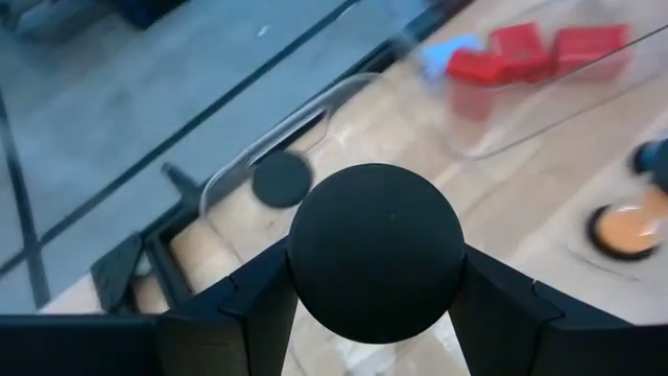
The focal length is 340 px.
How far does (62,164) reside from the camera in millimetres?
1798

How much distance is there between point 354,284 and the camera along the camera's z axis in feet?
0.278

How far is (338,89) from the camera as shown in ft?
1.275

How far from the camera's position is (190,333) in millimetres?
43

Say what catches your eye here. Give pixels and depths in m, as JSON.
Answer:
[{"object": "black-capped sand timer", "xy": [376, 249], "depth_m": 0.085}]

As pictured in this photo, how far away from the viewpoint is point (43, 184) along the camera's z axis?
175.6 cm

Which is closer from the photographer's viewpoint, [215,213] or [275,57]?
[215,213]

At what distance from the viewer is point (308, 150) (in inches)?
14.90

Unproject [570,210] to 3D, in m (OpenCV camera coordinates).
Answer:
(0.197, 0.016, 0.283)

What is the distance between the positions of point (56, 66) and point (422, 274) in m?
3.082

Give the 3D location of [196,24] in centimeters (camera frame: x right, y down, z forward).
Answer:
(-89.1, -105.9, 212.7)

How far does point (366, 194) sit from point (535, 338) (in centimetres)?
4.7

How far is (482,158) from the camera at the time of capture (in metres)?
0.324

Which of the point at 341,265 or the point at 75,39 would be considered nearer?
the point at 341,265

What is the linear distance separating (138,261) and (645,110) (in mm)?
510

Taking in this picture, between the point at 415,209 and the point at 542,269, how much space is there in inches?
9.33

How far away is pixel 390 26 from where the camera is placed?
0.414 m

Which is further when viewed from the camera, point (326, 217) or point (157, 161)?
point (157, 161)
